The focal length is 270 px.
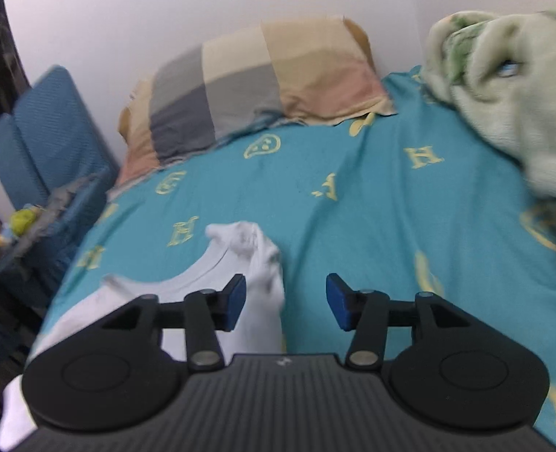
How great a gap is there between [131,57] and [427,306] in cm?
106.1

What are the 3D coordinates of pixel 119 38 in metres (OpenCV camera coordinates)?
(-0.574, -0.661, 0.664)

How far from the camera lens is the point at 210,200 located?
0.390 m

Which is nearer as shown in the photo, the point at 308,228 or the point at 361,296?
the point at 361,296

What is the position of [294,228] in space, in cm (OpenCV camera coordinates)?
(1.7, 0.3, 28.4)

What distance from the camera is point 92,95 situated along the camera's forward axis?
0.785 meters

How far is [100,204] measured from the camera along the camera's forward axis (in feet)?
2.522

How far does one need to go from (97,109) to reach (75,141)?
6.43 inches

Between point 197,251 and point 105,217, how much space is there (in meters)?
0.352

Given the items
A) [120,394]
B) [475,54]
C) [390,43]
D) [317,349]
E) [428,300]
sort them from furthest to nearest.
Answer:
[390,43], [475,54], [317,349], [428,300], [120,394]

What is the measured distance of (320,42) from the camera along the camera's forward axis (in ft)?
1.823

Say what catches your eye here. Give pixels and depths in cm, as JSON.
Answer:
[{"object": "blanket", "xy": [499, 109], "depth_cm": 22.8}, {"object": "bed sheet", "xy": [354, 193], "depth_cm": 30.8}, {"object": "pillow", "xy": [251, 81], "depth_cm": 56.4}]

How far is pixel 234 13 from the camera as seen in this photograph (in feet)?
2.157

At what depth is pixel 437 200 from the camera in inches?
9.85

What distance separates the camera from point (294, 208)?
30.9 cm

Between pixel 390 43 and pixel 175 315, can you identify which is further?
pixel 390 43

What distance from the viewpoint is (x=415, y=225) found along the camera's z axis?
0.240 metres

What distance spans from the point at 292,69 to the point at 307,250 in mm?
481
